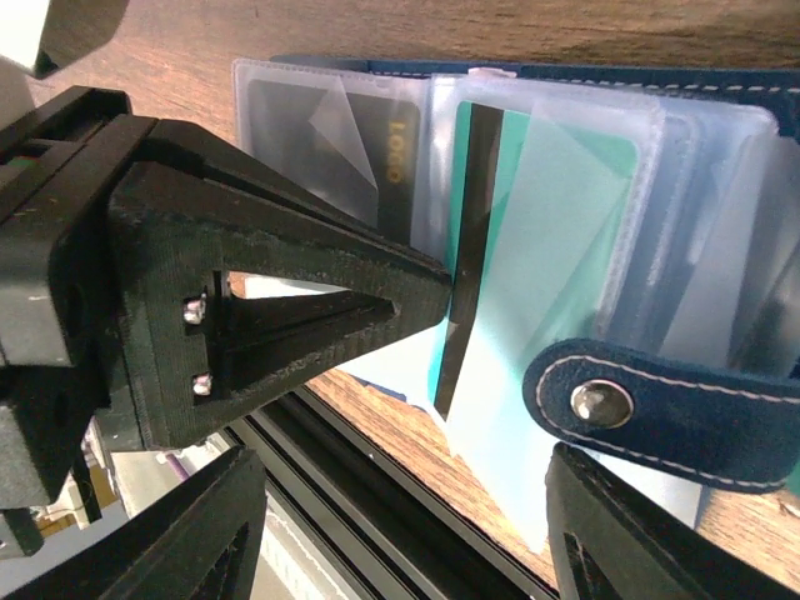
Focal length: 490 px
(1) how much distance between gripper fingers and the black VIP card at <354, 161>
Measure in cm. Leave out the unit.
Solution: 8.3
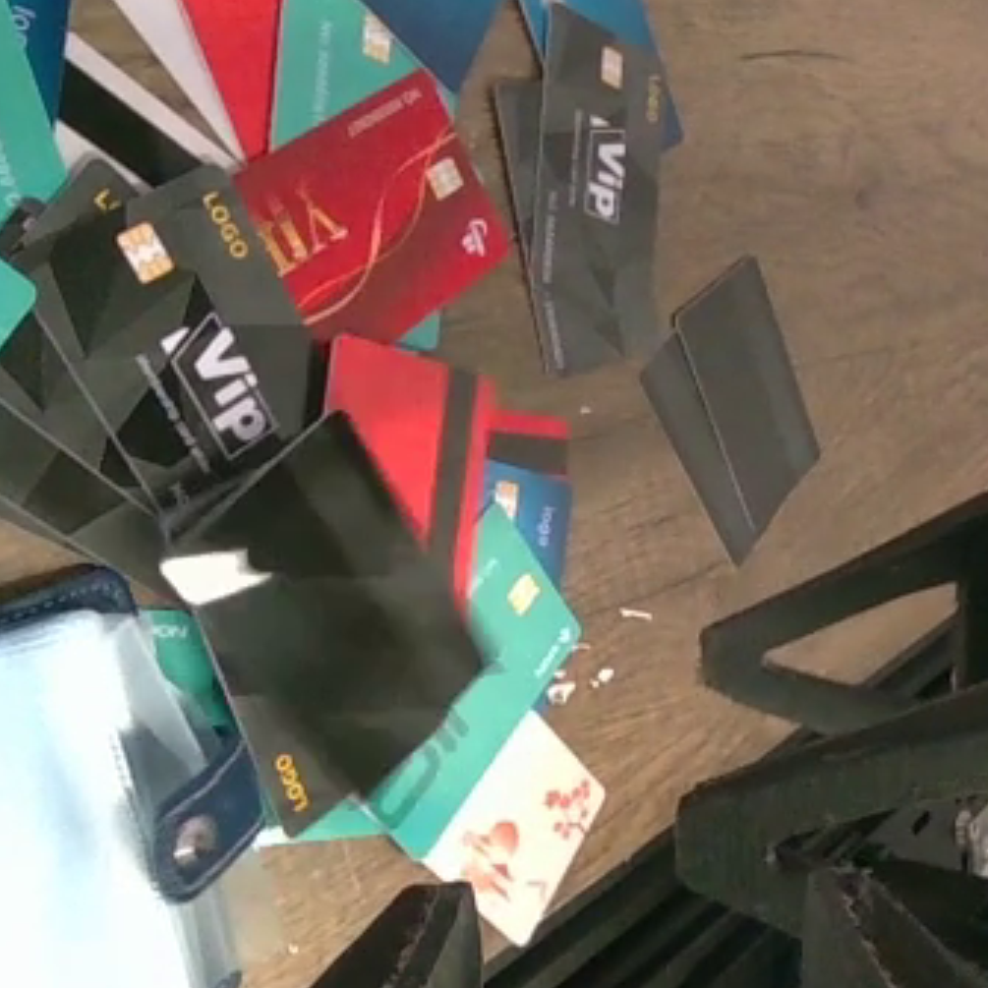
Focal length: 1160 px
(2) how much distance between gripper fingers and the red card at <373, 207>
Measure in cm. Leave out the unit.
Solution: 23.8
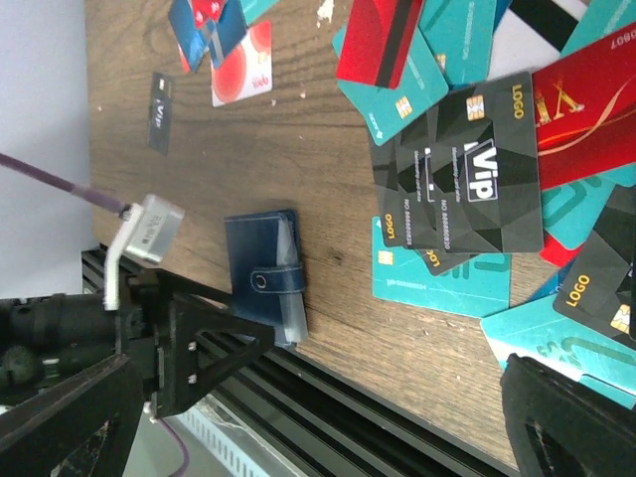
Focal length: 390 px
(3) how much distance between gripper fingers and the card holder at <263, 240>
Measure in cm. Leave out the unit.
Solution: 21.4
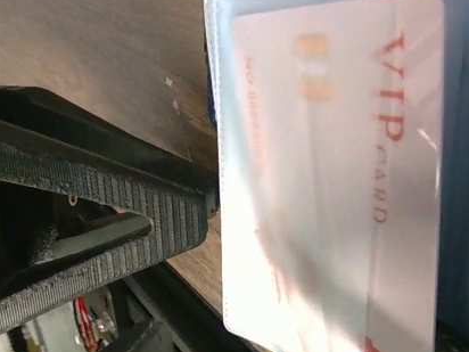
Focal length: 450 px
(4) how much distance between gripper fingers and the white-and-red VIP card at <330, 150>
Measure in cm. Leave out the unit.
Solution: 4.3
